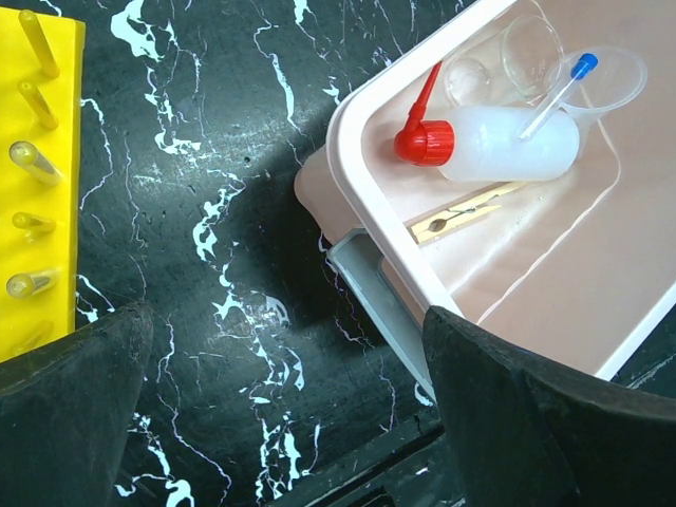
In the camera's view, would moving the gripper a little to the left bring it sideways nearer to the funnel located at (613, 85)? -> no
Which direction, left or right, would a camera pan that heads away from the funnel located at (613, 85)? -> left
